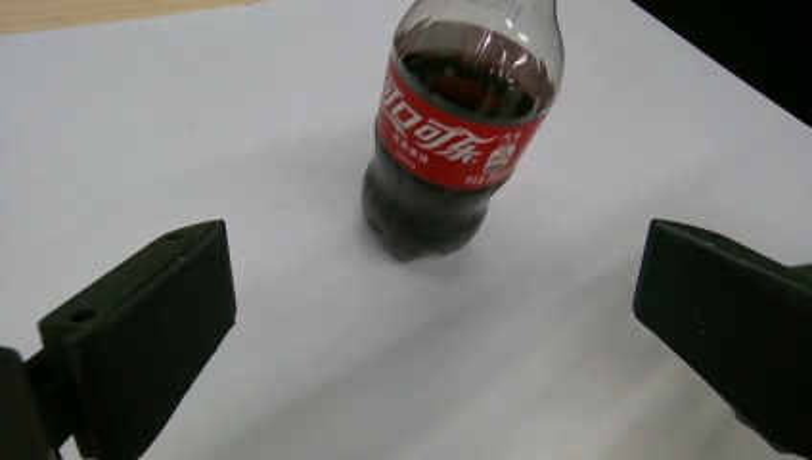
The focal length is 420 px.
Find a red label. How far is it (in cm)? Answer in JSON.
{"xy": [460, 152], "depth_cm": 14.5}
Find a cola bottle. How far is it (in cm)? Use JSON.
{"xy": [475, 69], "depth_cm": 13.2}
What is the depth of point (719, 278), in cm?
7.5
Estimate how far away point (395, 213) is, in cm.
18.7
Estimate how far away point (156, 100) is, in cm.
24.1
